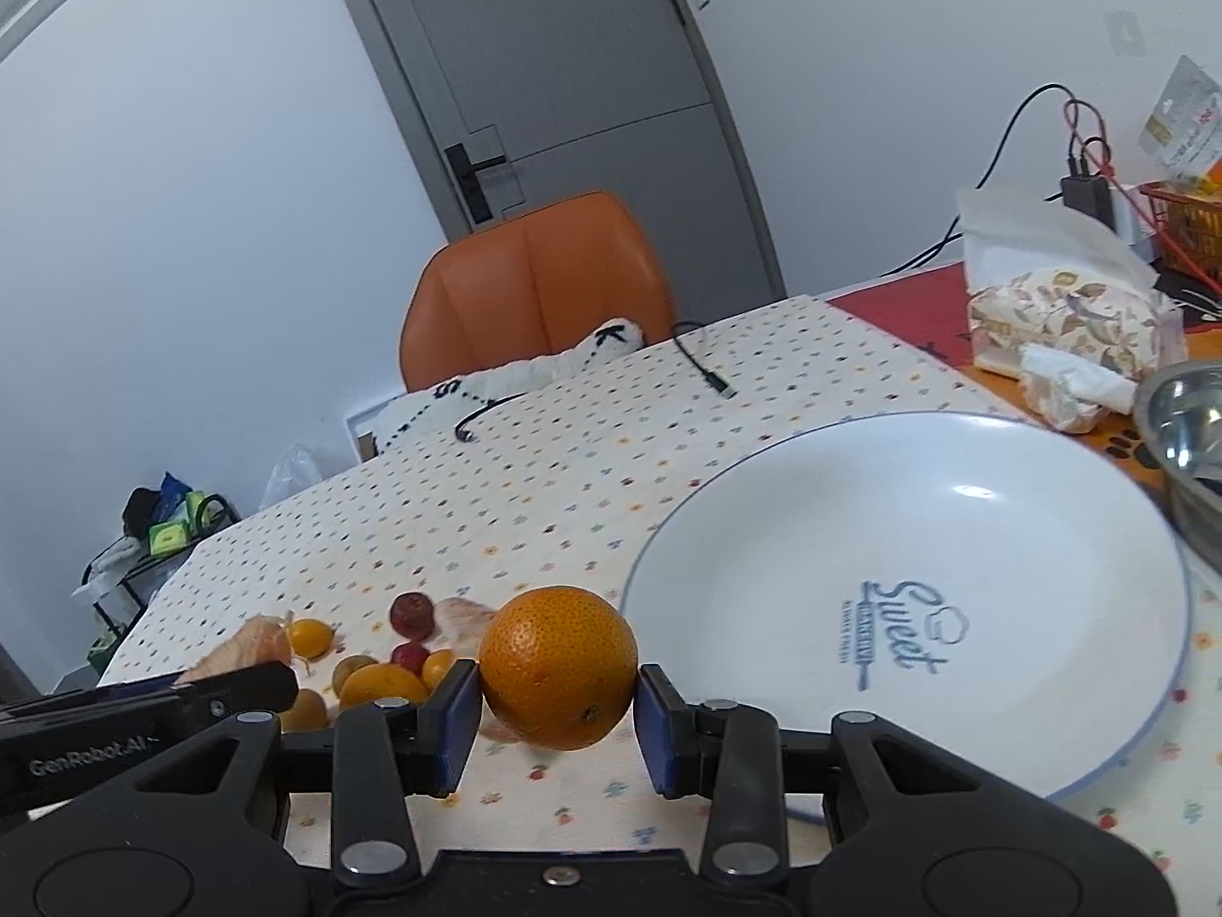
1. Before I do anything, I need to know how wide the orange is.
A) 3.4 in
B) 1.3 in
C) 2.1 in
B
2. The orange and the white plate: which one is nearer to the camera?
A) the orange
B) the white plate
A
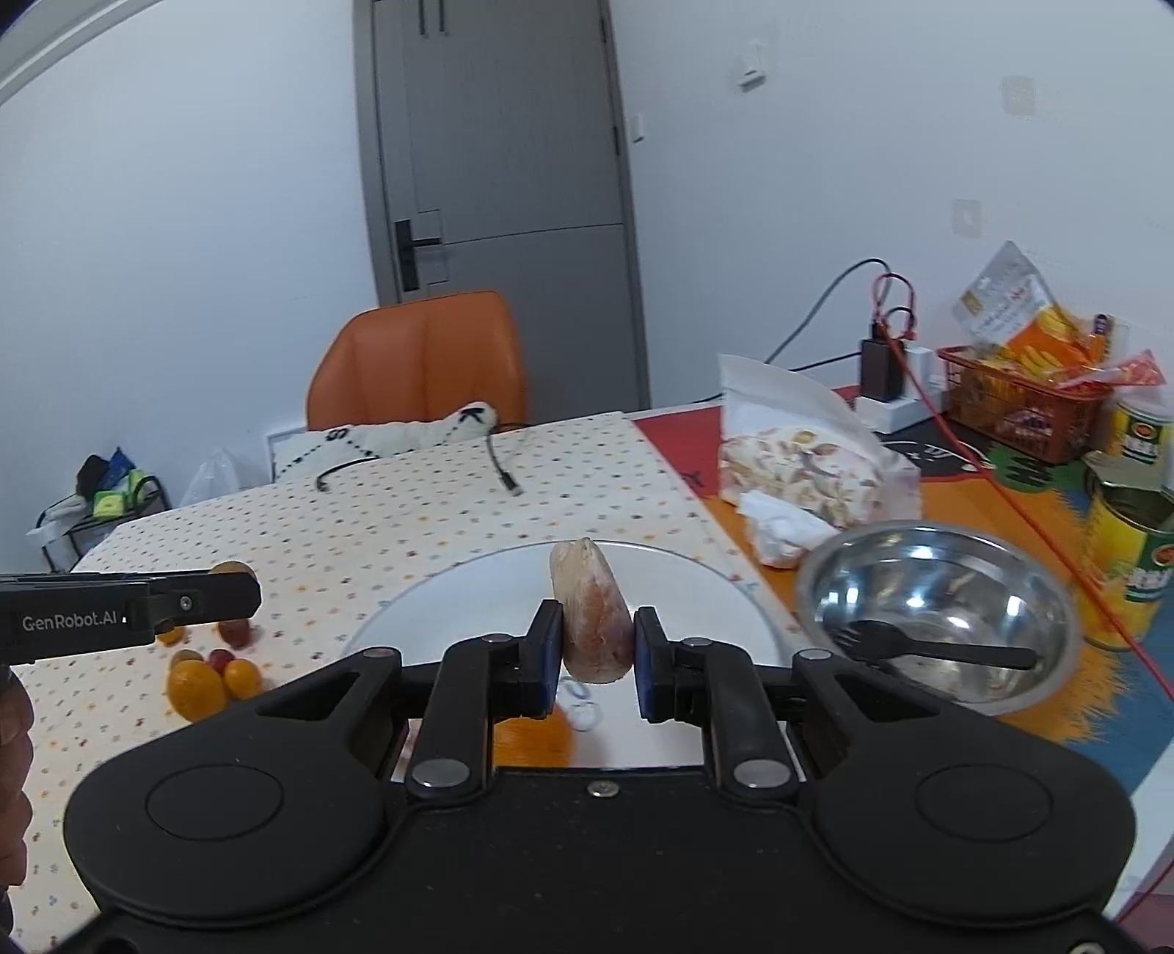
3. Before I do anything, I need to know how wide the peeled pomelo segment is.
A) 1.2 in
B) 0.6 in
B
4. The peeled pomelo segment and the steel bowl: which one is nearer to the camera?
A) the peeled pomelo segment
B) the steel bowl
A
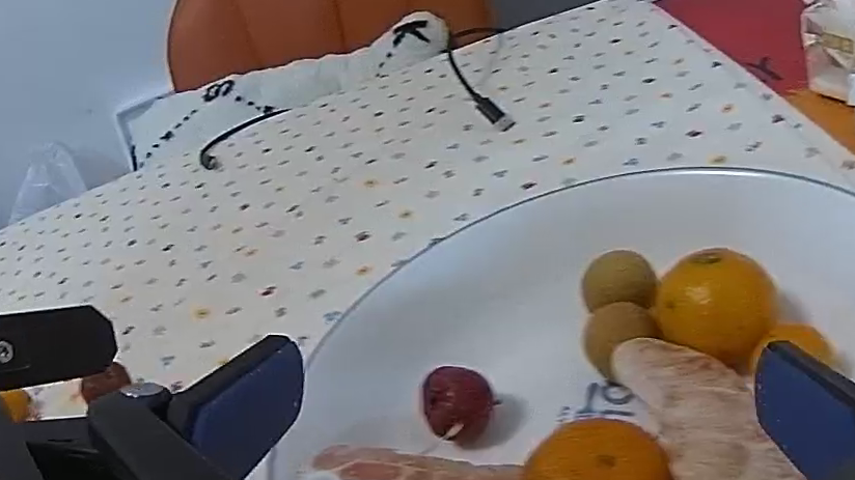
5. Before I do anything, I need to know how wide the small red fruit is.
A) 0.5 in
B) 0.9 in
B
